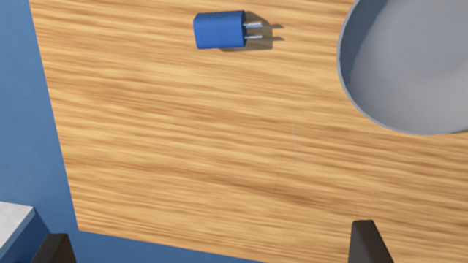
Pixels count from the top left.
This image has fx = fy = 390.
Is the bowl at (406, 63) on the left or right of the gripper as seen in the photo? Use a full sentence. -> To reach the bowl at (406, 63), the hand has to go right.
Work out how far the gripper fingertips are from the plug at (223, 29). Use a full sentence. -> The plug at (223, 29) sits 28.9 cm from the gripper's fingertips.
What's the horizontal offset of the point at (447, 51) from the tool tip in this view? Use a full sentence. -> The left/right displacement of the point at (447, 51) relative to the tool tip is 21.7 cm right.
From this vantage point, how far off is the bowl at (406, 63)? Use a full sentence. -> Looking through the camera, the bowl at (406, 63) is about 39.6 cm away.
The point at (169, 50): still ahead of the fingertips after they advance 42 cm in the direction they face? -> no
